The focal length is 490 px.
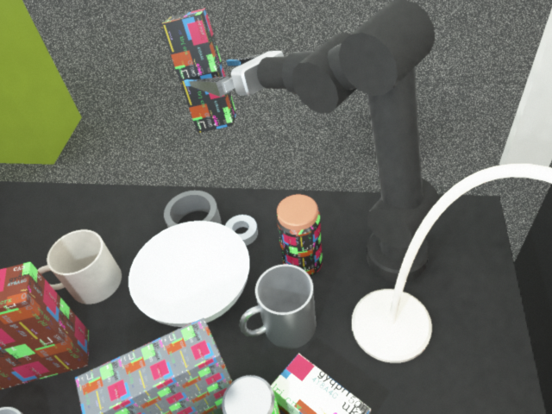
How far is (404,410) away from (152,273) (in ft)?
1.516

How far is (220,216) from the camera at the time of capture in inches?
38.10

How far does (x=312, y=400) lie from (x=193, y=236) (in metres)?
0.368

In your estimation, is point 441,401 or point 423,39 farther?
point 441,401

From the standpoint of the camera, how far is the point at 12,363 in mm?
733

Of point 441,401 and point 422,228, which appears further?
point 441,401

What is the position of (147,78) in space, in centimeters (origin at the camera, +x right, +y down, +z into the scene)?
(-69.9, -69.9, 270.6)

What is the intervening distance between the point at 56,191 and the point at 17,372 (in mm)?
422

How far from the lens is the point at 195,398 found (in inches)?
24.55

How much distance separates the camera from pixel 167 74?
2715mm

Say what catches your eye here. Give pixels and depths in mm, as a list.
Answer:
- jar (300, 233): 755 mm
- box (197, 65): 850 mm
- mug (78, 257): 895 mm

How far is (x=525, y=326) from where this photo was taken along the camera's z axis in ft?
2.481

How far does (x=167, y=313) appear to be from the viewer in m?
0.819

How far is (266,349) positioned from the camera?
0.777m

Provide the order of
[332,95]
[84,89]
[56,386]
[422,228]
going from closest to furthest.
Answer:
[422,228]
[332,95]
[56,386]
[84,89]

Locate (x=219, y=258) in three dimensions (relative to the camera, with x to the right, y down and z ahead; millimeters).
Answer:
(-101, 92, 882)

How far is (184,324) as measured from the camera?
74.9 cm

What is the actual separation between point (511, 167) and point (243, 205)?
0.625 meters
